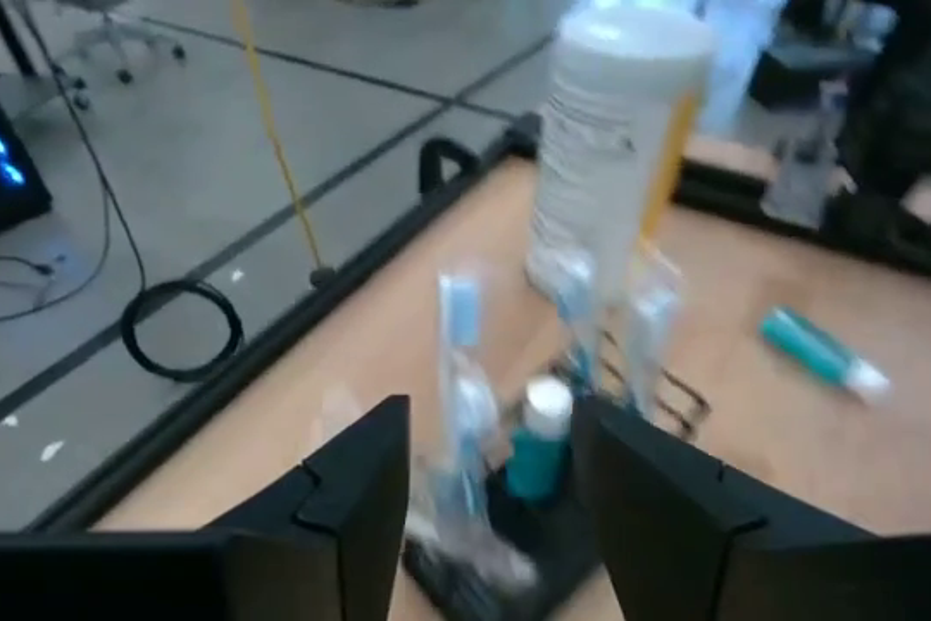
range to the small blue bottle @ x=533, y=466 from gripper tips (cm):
21.5
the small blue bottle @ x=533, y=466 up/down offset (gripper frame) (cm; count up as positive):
-12.9
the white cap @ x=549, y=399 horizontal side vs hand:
right
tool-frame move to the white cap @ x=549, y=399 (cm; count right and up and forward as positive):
(4.6, -8.1, 15.6)
